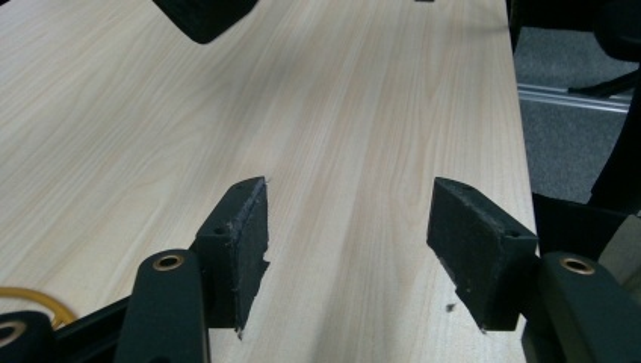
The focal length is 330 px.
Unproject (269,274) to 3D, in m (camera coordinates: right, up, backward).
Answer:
(-0.028, -0.051, -0.181)

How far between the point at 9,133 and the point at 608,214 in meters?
0.596

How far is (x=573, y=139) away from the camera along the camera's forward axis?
1.111m

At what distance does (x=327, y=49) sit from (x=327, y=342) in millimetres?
254

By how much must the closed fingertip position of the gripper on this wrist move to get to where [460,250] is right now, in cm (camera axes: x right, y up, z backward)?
(2.8, -1.1, 2.5)

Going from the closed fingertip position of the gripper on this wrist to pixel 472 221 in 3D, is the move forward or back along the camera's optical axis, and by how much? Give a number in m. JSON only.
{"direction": "back", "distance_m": 0.031}

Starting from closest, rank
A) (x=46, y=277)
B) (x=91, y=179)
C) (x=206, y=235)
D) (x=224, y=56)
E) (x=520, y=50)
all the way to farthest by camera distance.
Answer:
(x=206, y=235) → (x=46, y=277) → (x=91, y=179) → (x=224, y=56) → (x=520, y=50)

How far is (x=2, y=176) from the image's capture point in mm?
233

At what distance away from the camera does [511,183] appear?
21.0 cm

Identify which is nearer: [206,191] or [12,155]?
[206,191]

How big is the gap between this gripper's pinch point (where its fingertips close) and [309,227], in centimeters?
8.8

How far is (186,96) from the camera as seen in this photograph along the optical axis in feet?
0.912

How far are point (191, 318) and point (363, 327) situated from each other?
12.7 centimetres

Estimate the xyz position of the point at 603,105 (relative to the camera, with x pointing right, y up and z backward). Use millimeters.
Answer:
(1049, 284, -1206)

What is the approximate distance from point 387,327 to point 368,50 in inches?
9.56

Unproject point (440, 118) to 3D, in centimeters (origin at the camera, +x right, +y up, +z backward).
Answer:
(9.1, 4.8, -24.8)

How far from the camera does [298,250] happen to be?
7.45 inches

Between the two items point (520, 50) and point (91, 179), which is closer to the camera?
point (91, 179)

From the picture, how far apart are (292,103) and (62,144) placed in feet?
0.589

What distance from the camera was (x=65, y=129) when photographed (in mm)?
261

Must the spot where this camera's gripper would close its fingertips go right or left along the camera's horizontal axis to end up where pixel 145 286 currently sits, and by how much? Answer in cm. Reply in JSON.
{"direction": "left", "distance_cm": 4.2}

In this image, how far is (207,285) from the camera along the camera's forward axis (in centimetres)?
7.3

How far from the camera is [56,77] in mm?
304

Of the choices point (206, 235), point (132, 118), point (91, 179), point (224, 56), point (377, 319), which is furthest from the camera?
point (224, 56)

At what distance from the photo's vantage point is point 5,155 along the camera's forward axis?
24.6 cm

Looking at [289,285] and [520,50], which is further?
[520,50]

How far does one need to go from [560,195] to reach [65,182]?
3.853 feet
